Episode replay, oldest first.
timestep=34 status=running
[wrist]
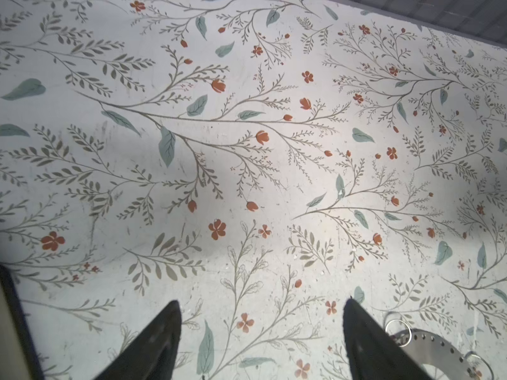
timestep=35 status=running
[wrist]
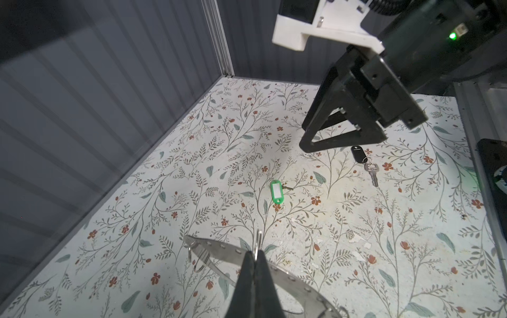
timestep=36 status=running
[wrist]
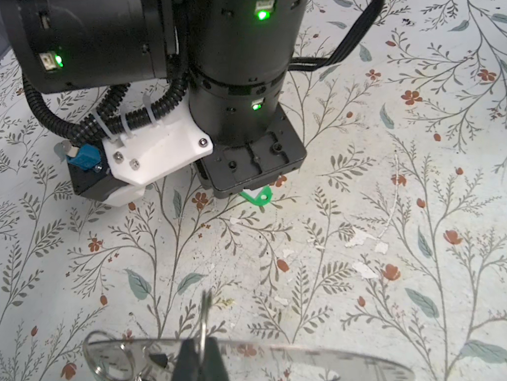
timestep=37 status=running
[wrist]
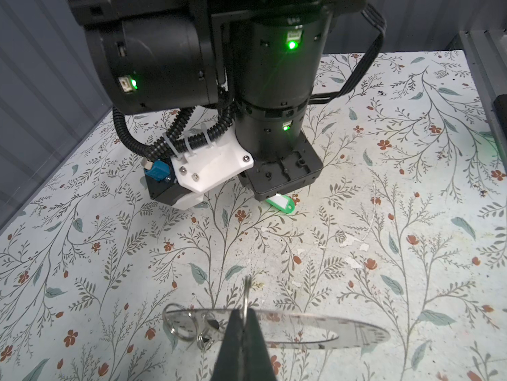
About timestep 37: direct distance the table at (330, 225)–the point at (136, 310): 0.255 m
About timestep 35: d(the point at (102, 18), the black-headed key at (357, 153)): 0.614 m
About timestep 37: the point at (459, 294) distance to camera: 0.237 m
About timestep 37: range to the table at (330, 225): 0.295 m
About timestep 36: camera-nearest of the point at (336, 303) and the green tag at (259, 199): The point at (336, 303)
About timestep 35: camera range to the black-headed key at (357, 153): 0.387 m
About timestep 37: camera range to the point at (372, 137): 0.364 m
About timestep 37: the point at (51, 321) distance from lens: 0.271 m
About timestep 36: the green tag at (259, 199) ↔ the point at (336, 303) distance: 0.100 m
